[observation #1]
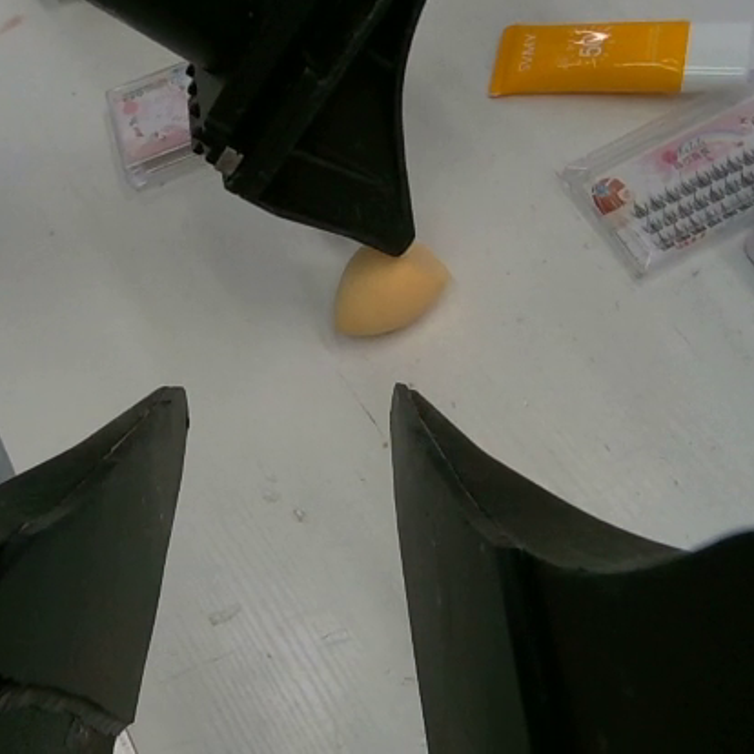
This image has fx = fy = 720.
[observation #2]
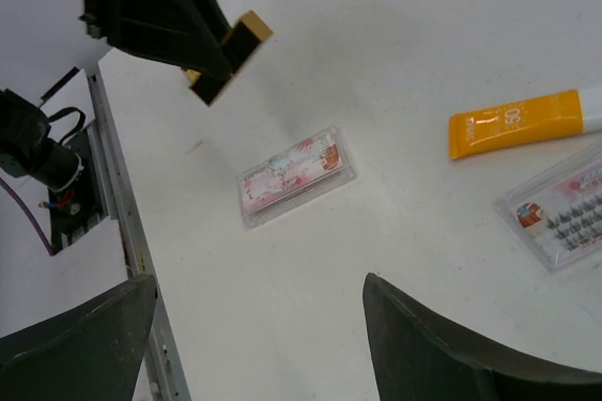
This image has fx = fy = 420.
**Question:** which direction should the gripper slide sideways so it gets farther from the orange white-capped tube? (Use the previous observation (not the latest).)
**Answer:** left

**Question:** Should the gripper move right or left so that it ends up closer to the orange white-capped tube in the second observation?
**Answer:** right

